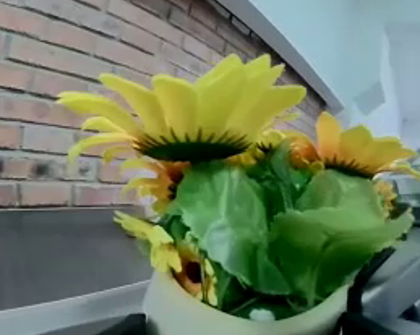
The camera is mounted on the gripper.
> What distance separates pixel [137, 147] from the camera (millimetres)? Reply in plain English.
Measured from the camera, pixel [137, 147] is 85 millimetres away.
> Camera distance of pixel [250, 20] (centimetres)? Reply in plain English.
Pixel [250, 20] sits 77.5 centimetres from the camera.
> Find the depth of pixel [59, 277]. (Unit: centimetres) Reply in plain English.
The camera is separated from pixel [59, 277] by 25.0 centimetres.
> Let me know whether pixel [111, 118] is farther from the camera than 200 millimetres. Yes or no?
no
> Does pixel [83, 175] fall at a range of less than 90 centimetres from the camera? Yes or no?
yes
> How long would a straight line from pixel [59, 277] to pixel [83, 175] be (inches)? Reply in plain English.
The distance of pixel [59, 277] from pixel [83, 175] is about 13.2 inches.
